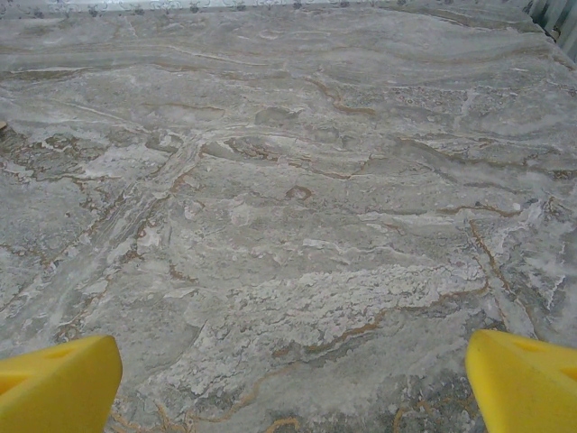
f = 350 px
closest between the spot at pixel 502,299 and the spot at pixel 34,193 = spot at pixel 502,299
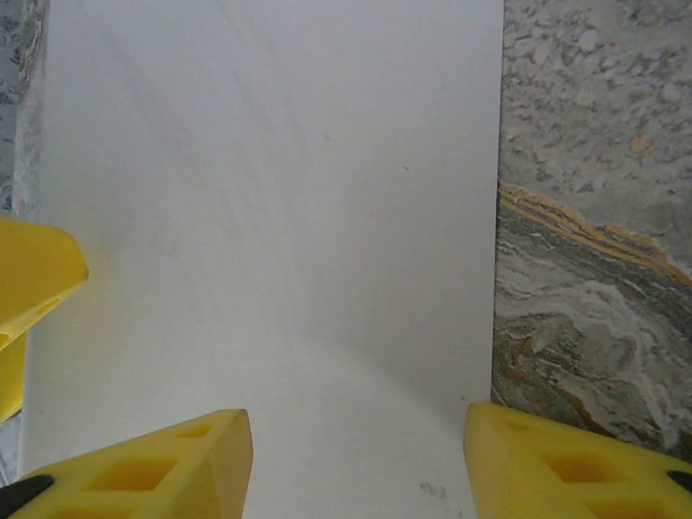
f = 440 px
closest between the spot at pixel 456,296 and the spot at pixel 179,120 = spot at pixel 456,296
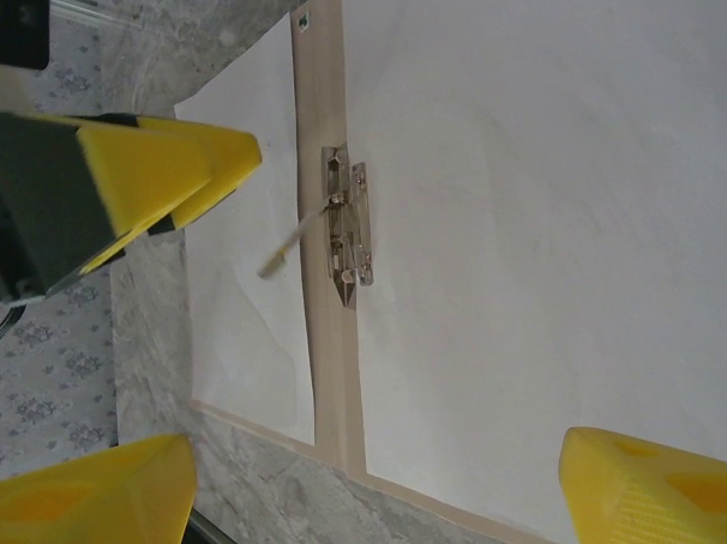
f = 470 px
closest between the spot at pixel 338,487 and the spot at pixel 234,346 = spot at pixel 338,487
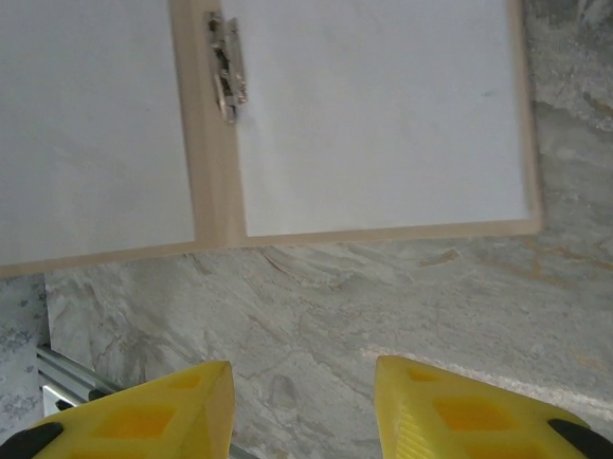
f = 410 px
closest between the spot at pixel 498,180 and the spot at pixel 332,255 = spot at pixel 498,180
